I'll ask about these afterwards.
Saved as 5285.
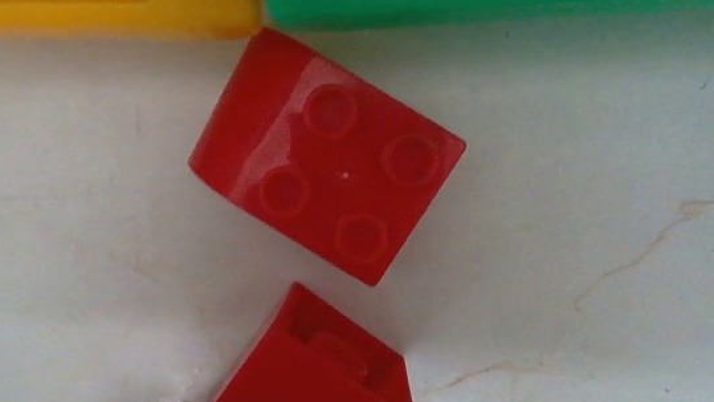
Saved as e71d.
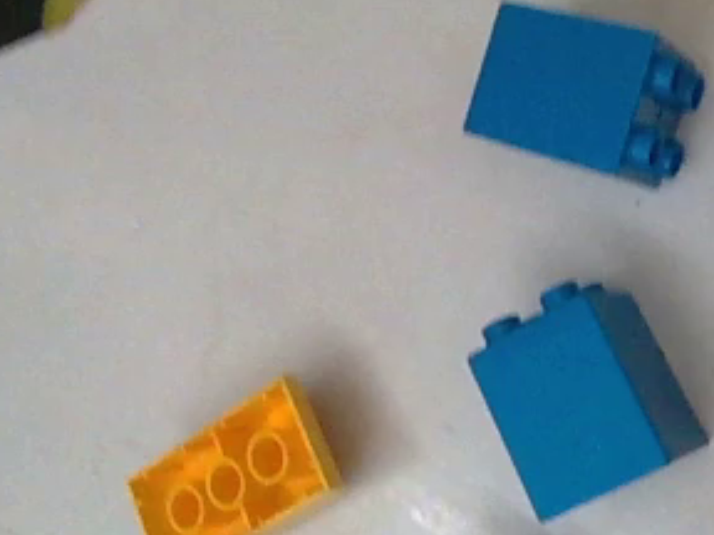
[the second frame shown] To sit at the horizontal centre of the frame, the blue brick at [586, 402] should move left.
